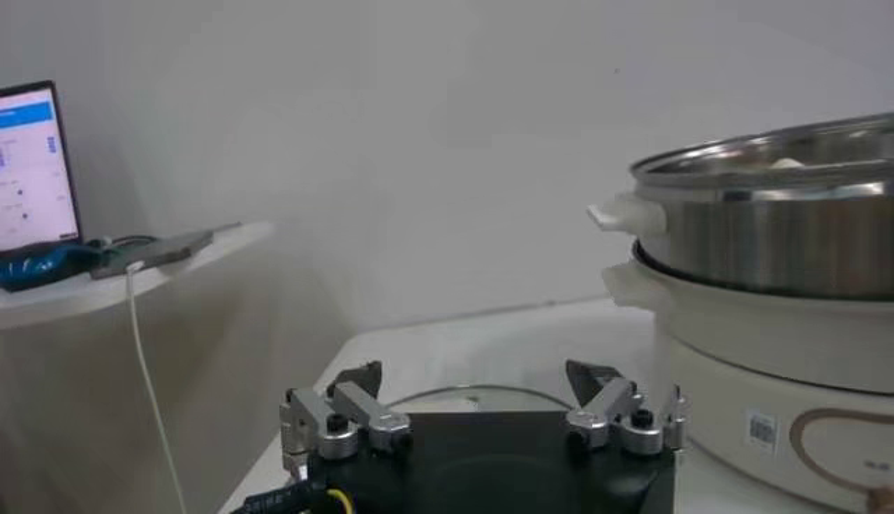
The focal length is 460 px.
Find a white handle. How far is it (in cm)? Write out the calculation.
Position in the image: (632, 214)
Edge pixels: (590, 214), (665, 214)
Apparent span = 665 − 590 = 75 px
Actual span ≈ 5.8 cm
Distance = focal length × actual span ÷ apparent span = 460 × 5.8 ÷ 75 = 35.6 cm
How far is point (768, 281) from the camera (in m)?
0.265
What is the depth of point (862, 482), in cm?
25.9
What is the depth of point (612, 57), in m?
0.632
